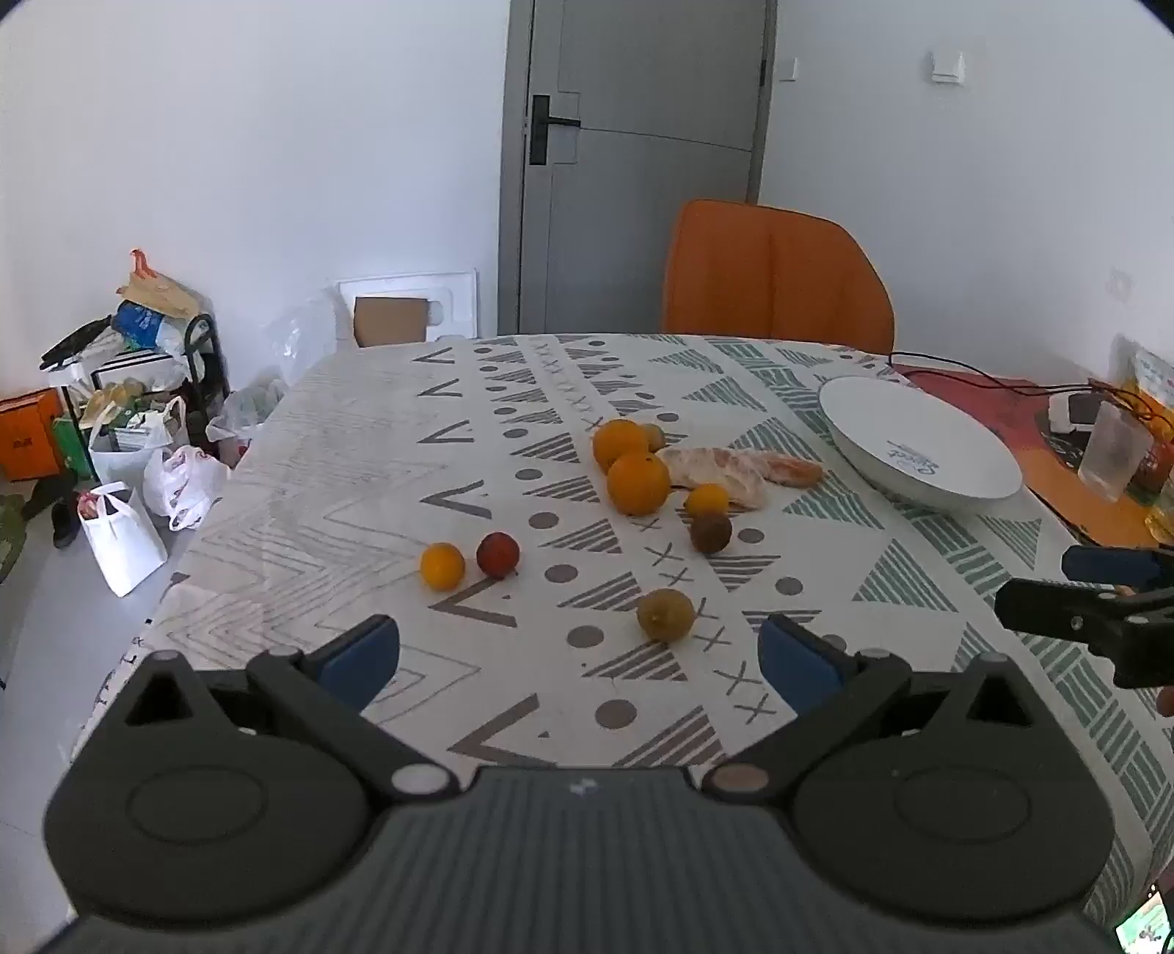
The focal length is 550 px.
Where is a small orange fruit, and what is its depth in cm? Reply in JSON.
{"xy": [637, 478], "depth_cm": 33.6}
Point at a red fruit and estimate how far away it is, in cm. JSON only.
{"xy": [499, 551], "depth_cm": 28.8}
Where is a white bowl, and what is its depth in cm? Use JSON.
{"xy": [910, 442], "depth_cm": 45.4}
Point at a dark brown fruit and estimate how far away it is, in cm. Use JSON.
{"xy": [711, 531], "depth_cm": 31.5}
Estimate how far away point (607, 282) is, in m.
1.748
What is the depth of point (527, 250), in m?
1.639
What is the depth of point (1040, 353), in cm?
74.7
